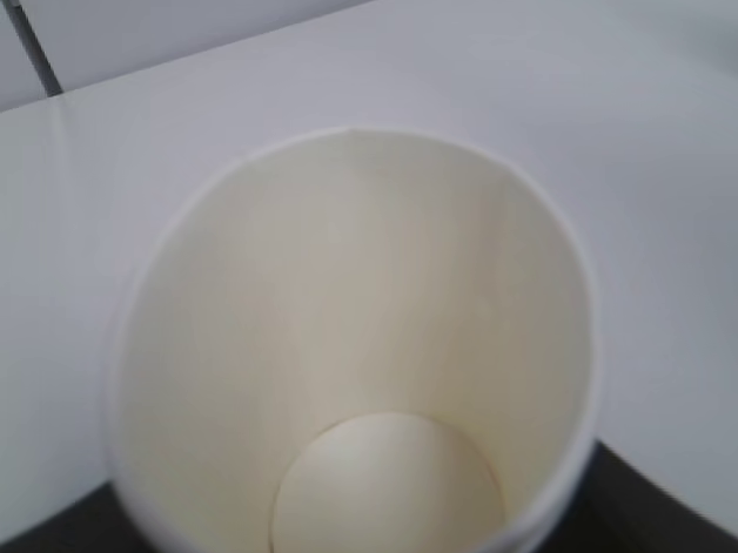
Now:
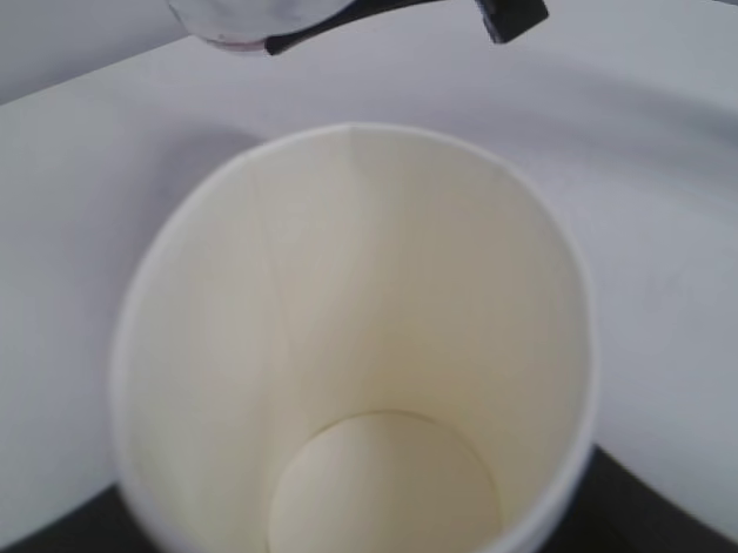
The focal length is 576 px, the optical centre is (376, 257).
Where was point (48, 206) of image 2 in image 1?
[366, 99]
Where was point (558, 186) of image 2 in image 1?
out of view
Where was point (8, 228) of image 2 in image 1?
[331, 113]
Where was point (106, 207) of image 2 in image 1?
[418, 104]
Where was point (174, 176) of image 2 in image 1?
[486, 84]
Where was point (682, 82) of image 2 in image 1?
out of view
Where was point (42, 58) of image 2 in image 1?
out of view
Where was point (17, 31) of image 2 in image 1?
out of view
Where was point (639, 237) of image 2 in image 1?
out of view
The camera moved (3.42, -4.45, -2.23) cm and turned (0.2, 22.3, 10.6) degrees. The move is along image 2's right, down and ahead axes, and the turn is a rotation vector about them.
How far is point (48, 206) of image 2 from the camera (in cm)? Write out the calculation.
Same point in image 1: (366, 99)
Lens distortion: small
Corrected for the turn = (366, 99) rotated by (-0.2, -22.3, -10.6) degrees = (96, 113)
Disparity in y = 113 - 206 = -93 px
Pixels from centre = 113 - 257 = -144 px
Depth = (focal length * move down - pixels from centre * move ahead) / disparity = (576 * (-4.45) - (-144) * (-2.23)) / (-93) = (-2563.2 - 321.12) / (-93) = -2884.32 / (-93) = 31.0 cm
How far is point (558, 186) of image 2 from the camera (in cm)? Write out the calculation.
Same point in image 1: out of view, so can't triangulate
Estimated depth ≈ 33.0 cm
